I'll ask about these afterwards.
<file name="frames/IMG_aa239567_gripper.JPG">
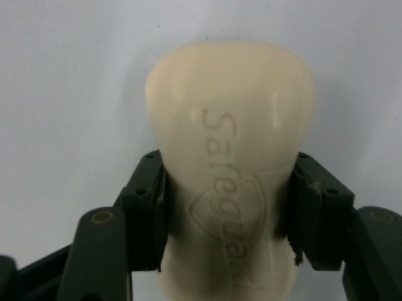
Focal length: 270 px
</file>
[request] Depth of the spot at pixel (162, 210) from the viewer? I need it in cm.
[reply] 7.7 centimetres
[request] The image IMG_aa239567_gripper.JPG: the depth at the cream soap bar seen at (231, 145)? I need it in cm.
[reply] 6.9 centimetres
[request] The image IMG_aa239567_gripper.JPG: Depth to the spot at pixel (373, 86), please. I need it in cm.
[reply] 10.1 centimetres
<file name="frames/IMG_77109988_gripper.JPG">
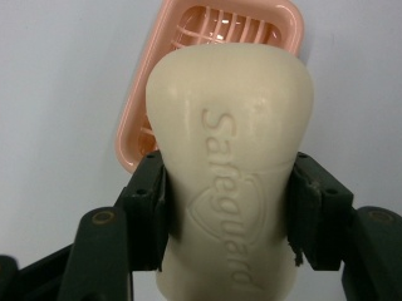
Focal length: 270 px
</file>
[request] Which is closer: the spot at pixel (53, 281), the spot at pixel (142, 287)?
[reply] the spot at pixel (53, 281)
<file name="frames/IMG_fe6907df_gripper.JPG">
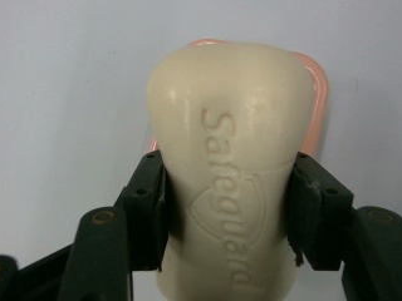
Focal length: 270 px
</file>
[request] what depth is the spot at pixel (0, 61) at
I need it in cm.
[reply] 22.5 centimetres
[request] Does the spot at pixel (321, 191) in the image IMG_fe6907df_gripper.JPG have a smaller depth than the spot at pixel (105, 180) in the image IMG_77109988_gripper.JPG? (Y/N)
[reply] Y
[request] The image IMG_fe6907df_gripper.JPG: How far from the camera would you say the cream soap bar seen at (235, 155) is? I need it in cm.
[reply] 6.8 centimetres
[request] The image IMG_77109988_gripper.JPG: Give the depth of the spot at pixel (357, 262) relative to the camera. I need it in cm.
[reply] 6.1 centimetres
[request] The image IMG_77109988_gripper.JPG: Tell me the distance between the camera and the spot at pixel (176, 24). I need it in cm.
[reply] 17.0 centimetres
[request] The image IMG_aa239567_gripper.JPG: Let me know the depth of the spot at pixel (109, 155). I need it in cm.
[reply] 10.6 centimetres
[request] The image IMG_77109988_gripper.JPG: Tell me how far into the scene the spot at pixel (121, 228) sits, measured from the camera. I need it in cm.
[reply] 6.0 centimetres
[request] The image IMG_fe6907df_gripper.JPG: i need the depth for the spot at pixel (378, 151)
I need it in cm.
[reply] 15.5 centimetres
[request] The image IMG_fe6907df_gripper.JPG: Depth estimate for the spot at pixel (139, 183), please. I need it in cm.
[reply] 7.3 centimetres
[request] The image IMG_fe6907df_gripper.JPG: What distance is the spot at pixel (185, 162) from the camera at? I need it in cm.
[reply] 7.2 centimetres
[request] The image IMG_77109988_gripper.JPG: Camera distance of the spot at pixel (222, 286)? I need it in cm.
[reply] 7.6 centimetres
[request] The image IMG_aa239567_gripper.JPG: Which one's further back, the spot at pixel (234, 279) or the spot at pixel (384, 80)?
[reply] the spot at pixel (384, 80)
